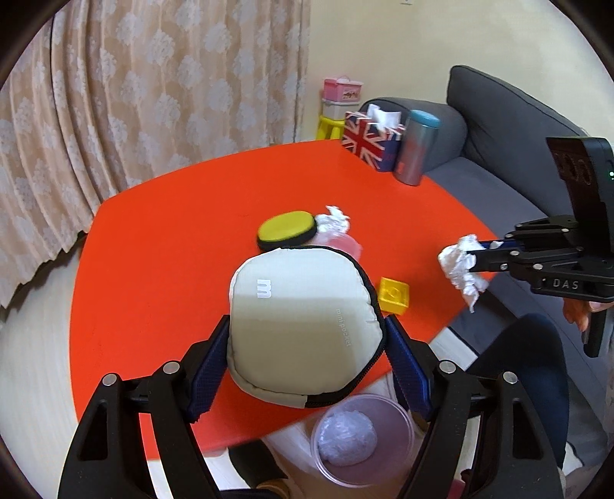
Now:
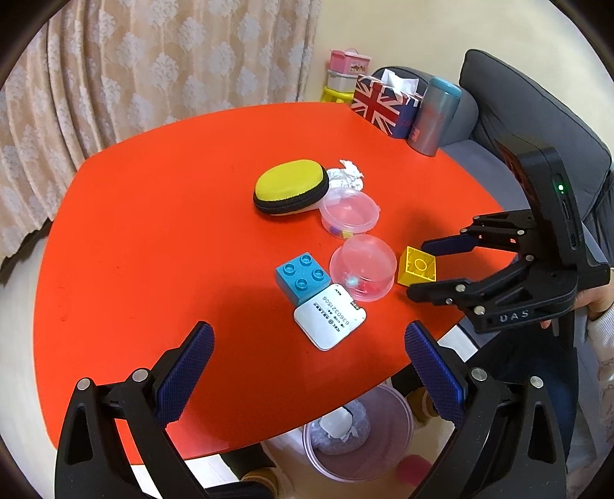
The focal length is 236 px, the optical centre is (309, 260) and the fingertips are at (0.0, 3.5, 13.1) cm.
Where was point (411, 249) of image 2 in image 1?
[386, 280]
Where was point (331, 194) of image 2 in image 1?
[320, 236]
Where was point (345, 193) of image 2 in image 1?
[332, 235]
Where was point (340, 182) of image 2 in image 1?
[327, 226]
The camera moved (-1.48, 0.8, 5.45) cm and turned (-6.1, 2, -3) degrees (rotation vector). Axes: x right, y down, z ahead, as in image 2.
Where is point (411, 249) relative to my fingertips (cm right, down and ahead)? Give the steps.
Same point in image 1: (386, 280)
Lens distortion: small
Corrected for the turn = (386, 280) rotated by (6.1, -2, 3) degrees = (376, 258)
Parallax in x = 376 - 411 = -35 px
Pixels from centre = 376 - 309 = 67 px
Depth = (focal length · move right - pixels from centre · move ahead) / parallax = (236 · (-1.48) - 67 · 5.45) / (-35) = (-349.28 - 365.15) / (-35) = -714.43 / (-35) = 20.4 cm
Right of the camera ≈ 9.4 cm
Down from the camera ≈ -1.0 cm
Offset = (right, down, depth) - fingertips = (9.4, -1.0, 20.4) - (0.0, 3.5, 13.1) = (9.4, -4.5, 7.3) cm
Between the fingers? no
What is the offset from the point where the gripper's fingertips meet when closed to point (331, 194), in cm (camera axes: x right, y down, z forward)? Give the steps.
Same point in image 1: (320, 236)
Lens distortion: too large to triangulate
Depth ≈ 23.4 cm
Right of the camera ≈ 2.3 cm
Down from the camera ≈ -6.8 cm
Offset = (right, down, depth) - fingertips = (2.3, -6.8, 23.4) - (0.0, 3.5, 13.1) = (2.3, -10.3, 10.3) cm
Between the fingers? no
